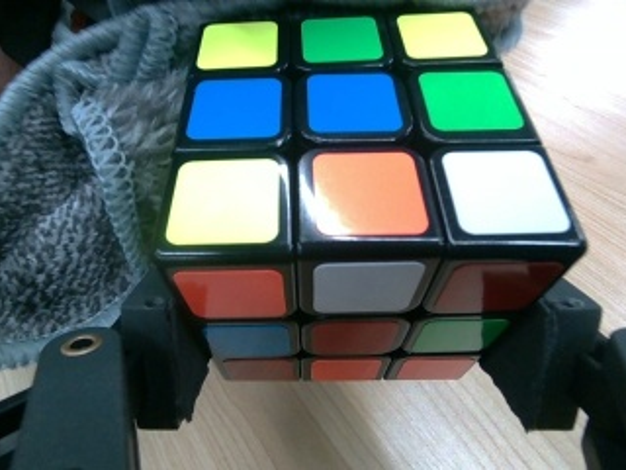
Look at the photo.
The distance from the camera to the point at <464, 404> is 15.4 cm.
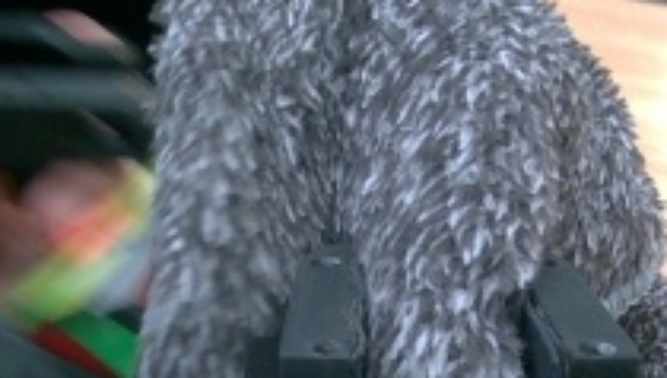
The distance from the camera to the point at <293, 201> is 9.8 cm.
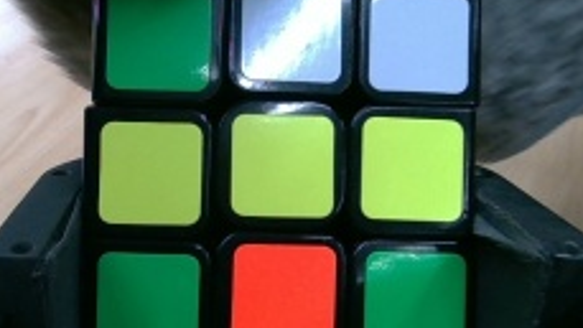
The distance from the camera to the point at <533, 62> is 11.9 cm.
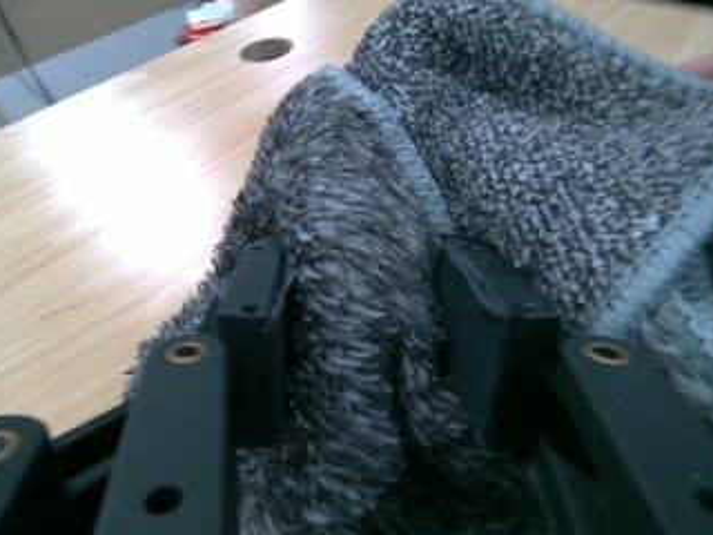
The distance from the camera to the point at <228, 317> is 7.5 cm.
